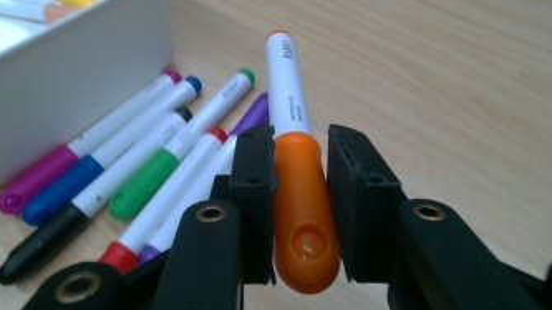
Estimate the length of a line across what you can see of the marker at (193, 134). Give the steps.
Physical size ≈ 13.1 cm
Edges: (113, 215), (253, 75)
Size in the image = √((253 - 113)² + (215 - 75)²) = 198 px
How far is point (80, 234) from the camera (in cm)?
20.1
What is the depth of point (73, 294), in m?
0.056
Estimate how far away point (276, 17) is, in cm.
32.3
